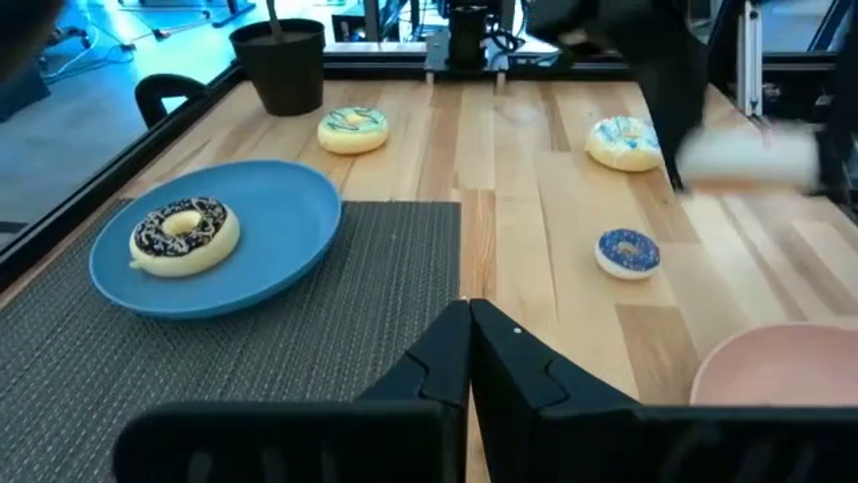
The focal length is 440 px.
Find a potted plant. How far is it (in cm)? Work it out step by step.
Location: (284, 61)
Endpoints: (251, 78), (323, 37)
Size in pixels = √((323 - 251)² + (78 - 37)²) = 83 px
Real size ≈ 11.2 cm
Depth = focal length · real size / size in pixels = 440 · 11.2 / 83 = 59.4 cm
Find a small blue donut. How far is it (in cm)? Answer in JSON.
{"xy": [629, 252], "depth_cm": 35.9}
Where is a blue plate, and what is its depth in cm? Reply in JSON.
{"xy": [268, 242], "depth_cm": 39.3}
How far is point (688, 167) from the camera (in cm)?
19.1
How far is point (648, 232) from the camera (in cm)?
40.2
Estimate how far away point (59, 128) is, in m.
2.875
